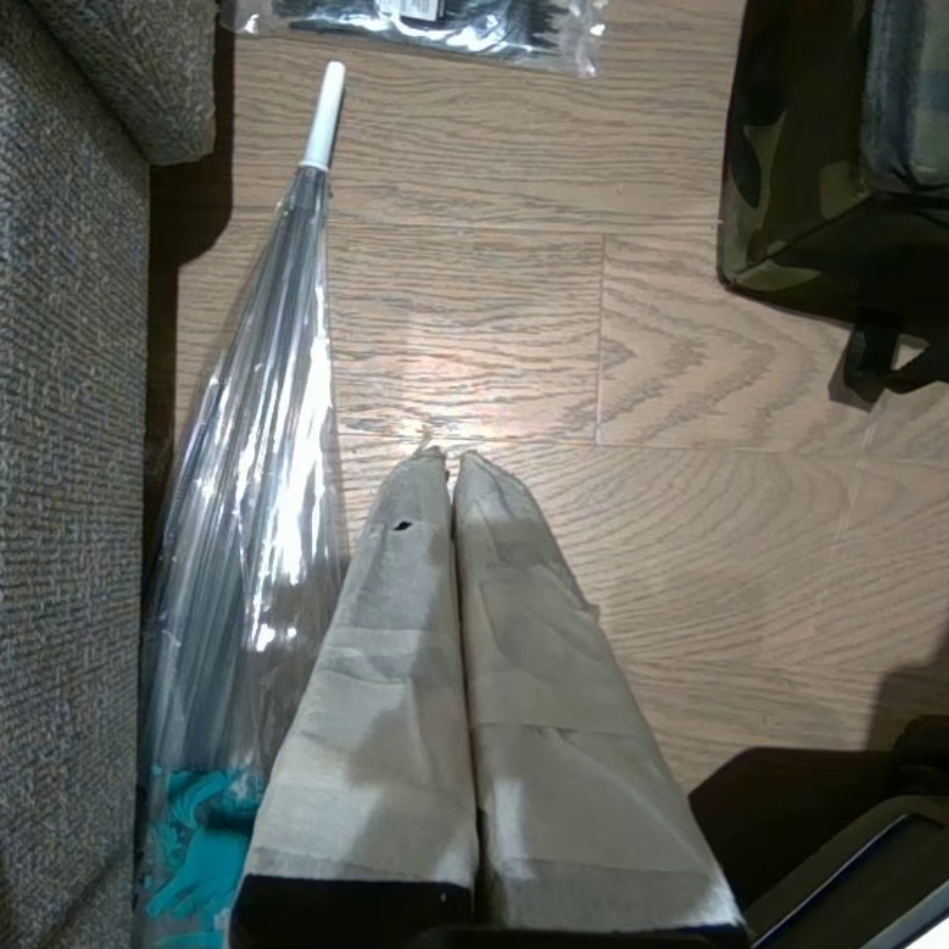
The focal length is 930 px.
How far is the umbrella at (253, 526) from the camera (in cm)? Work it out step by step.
True size ≈ 10.5 cm
Opposite edges: (165, 509), (339, 543)
Size in the image = √((339 − 165)² + (543 − 509)²) = 177 px
Depth = focal length × true size ÷ size in the image = 930 × 10.5 ÷ 177 = 55.2 cm
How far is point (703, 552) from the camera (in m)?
0.581
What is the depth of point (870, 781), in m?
0.582
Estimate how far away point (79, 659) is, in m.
0.371
